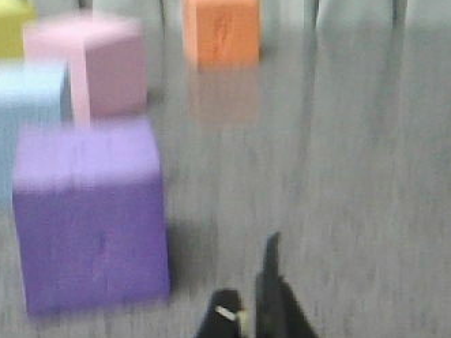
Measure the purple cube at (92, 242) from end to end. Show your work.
Real span ~ 8.1 cm
Edges: (82, 126), (98, 306)
Span in the image = sqrt((98 - 82)**2 + (306 - 126)**2) = 181 px
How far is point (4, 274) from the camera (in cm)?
30.9
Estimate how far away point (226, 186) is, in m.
0.389
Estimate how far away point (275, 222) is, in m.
0.350
